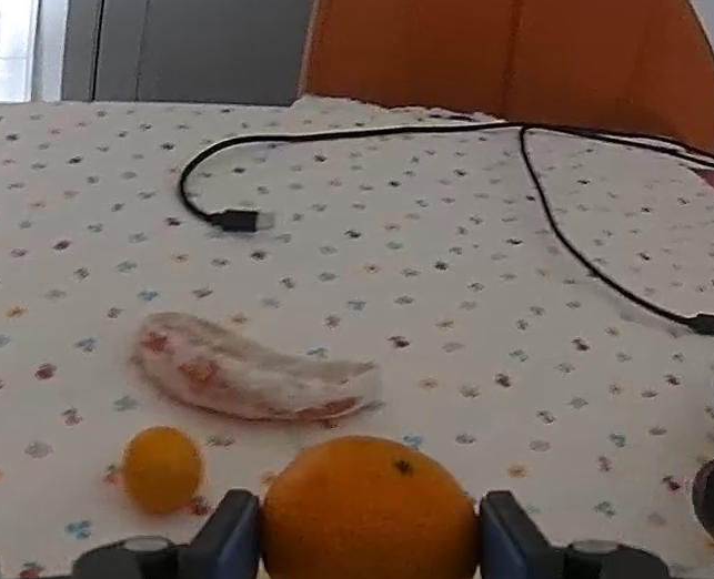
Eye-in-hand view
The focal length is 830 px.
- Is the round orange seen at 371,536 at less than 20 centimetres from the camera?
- Yep
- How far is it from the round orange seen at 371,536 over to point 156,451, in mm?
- 119 millimetres
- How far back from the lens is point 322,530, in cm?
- 12.2 centimetres
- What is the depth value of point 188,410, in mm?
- 269 millimetres
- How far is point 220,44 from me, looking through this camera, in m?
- 1.642 metres
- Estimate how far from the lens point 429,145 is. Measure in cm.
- 51.2 centimetres
